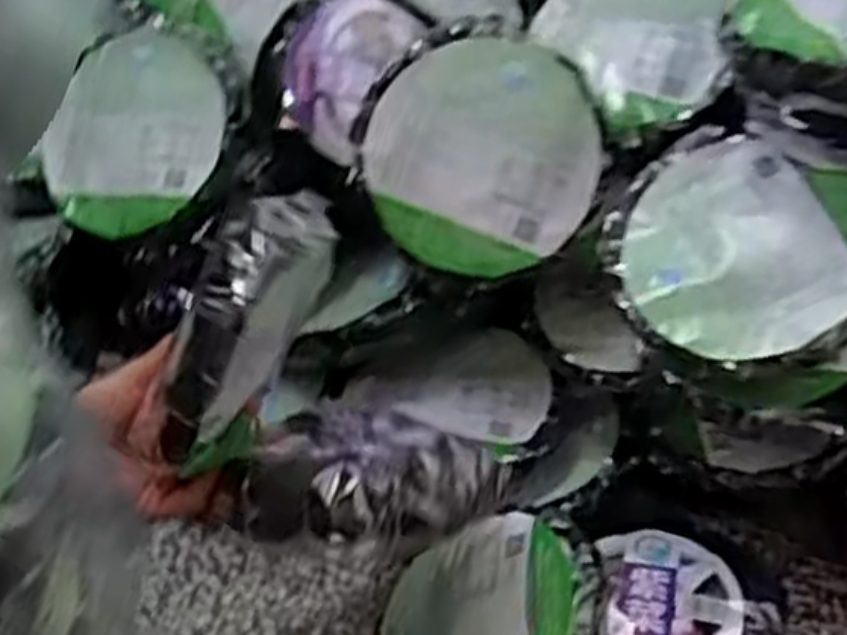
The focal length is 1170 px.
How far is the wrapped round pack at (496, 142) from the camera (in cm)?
76.3
